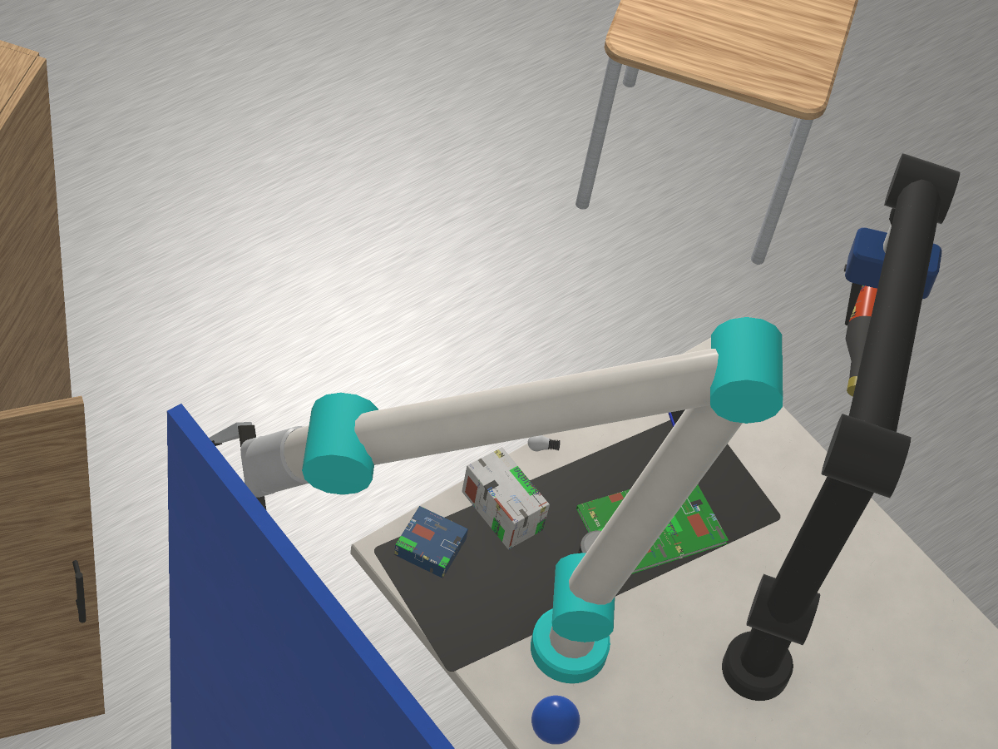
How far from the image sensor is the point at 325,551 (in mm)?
3759

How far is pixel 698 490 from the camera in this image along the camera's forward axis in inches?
123.47

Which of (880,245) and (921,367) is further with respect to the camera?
(921,367)

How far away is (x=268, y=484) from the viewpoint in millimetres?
2563

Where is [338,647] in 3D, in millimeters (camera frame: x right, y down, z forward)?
(-180, 305, 2334)

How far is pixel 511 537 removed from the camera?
118.83 inches

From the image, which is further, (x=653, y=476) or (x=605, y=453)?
(x=605, y=453)

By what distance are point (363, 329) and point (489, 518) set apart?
1086 millimetres

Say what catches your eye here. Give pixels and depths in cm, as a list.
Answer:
- ball [555, 720]: 282.2 cm
- bulb [543, 443]: 314.0 cm

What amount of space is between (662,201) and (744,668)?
5.319 feet

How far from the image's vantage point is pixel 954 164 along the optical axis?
4528 mm

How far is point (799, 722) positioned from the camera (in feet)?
9.632

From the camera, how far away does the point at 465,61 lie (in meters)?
4.535

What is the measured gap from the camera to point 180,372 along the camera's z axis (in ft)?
12.972

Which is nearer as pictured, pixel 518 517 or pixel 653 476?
pixel 653 476

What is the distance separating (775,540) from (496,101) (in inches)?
64.92

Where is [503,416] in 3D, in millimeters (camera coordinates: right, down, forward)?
(5, 49, 2431)

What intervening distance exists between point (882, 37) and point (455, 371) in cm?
141.3
